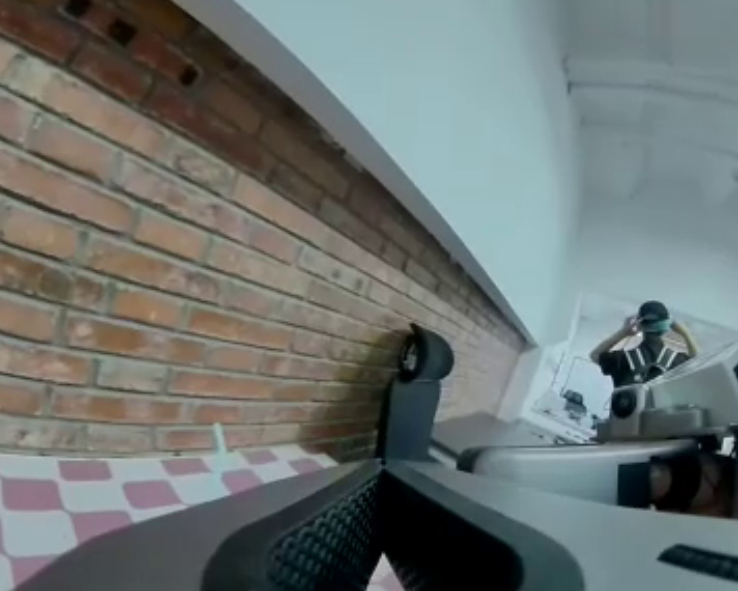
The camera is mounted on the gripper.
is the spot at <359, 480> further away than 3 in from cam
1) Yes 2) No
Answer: 1
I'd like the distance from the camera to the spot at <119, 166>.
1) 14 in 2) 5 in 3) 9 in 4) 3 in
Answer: 1
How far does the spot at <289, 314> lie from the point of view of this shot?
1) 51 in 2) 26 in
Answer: 2
